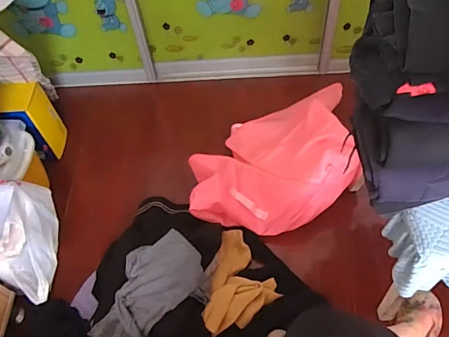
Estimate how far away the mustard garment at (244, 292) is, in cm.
115.7
